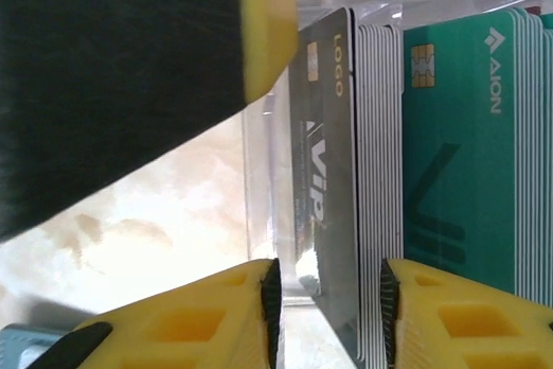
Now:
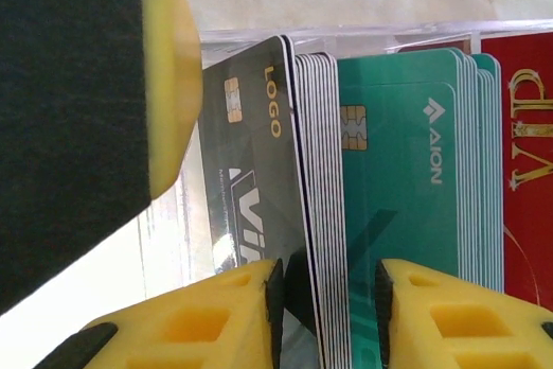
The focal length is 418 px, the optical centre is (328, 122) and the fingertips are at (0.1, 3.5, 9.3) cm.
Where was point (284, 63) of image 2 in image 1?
[348, 31]
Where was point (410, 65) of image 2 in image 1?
[472, 26]
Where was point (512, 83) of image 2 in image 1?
out of view
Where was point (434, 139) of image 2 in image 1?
[495, 90]
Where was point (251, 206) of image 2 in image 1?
[319, 154]
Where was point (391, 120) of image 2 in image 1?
[453, 75]
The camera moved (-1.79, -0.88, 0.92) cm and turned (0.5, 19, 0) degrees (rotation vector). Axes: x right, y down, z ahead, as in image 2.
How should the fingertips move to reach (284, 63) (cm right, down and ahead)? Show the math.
Match in image 1: (348, 31)
Lens distortion: small
With the camera's turn undone = (348, 31) rotated by (-0.5, -19, 0) degrees = (206, 31)
Parallax in x = 206 - 284 = -78 px
Pixels from centre = 206 - 328 = -122 px
Depth = (focal length × move right - pixels from centre × move ahead) / parallax = (418 × (-1.79) - (-122) × 0.92) / (-78) = (-748.22 - (-112.24)) / (-78) = -635.98 / (-78) = 8.2 cm
Right of the camera = (x - centre x) × depth / focal length = (284 - 328) × 8.2 / 418 = -0.9 cm
Down from the camera = (y - centre y) × depth / focal length = (63 - 122) × 8.2 / 418 = -1.2 cm
From the fingertips = (right, down, depth) - fingertips = (-0.9, -1.2, 8.2) - (0.1, 3.5, 9.3) = (-1.0, -4.7, -1.1) cm
Would the fingertips close on that exact spot? no
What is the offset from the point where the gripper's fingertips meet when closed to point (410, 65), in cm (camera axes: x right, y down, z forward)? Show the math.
Match in image 1: (472, 26)
Lens distortion: small
With the camera's turn undone = (472, 26) rotated by (-0.5, -19, 0) degrees = (328, 35)
Parallax in x = 328 - 410 = -82 px
Pixels from centre = 328 - 328 = 0 px
Depth = (focal length × move right - pixels from centre × move ahead) / parallax = (418 × (-1.79) - 0 × 0.92) / (-82) = (-748.22 - 0) / (-82) = -748.22 / (-82) = 9.1 cm
Right of the camera = (x - centre x) × depth / focal length = (410 - 328) × 9.1 / 418 = 1.8 cm
Down from the camera = (y - centre y) × depth / focal length = (65 - 122) × 9.1 / 418 = -1.2 cm
From the fingertips = (right, down, depth) - fingertips = (1.8, -1.2, 9.1) - (0.1, 3.5, 9.3) = (1.7, -4.7, -0.2) cm
Would the fingertips close on that exact spot? no
